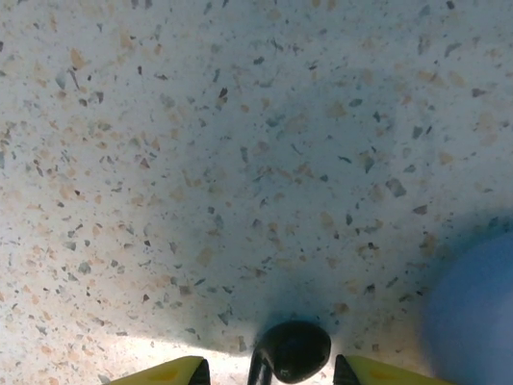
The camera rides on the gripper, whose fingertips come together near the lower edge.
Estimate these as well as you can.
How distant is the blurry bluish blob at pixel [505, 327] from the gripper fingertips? roughly 2.1 in
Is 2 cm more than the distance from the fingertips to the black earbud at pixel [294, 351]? yes
